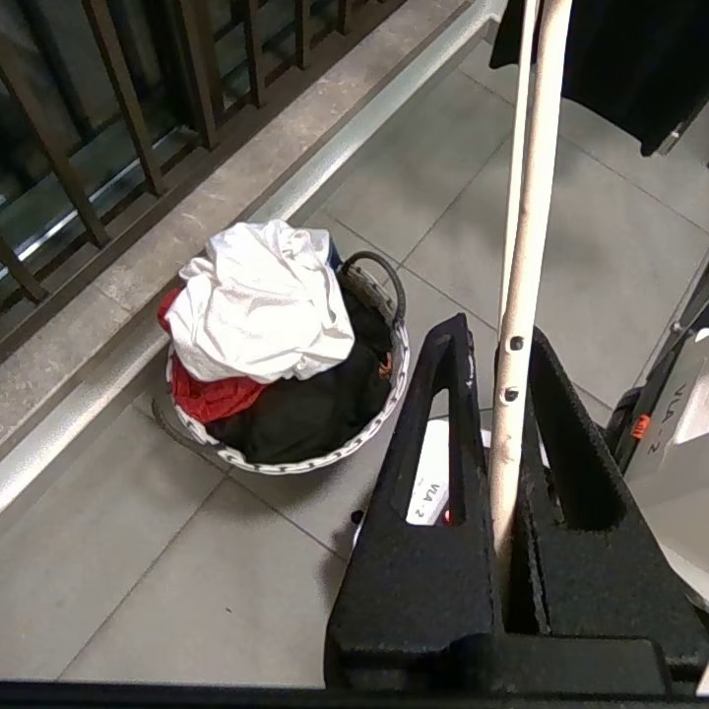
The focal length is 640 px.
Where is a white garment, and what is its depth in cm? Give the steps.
Location: (256, 316)
Edge pixels: (170, 327), (337, 284)
Span in pixels = √((337 - 170)² + (327 - 284)²) = 172 px
True span ≈ 24.7 cm
Depth = focal length × true span / span in pixels = 640 × 24.7 / 172 = 91.9 cm
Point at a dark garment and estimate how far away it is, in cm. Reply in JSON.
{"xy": [655, 52], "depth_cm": 91.0}
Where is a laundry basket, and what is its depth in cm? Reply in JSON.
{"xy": [357, 282], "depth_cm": 107.4}
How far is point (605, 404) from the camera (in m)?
1.439
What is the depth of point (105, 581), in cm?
113.9
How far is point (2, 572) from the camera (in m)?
1.112
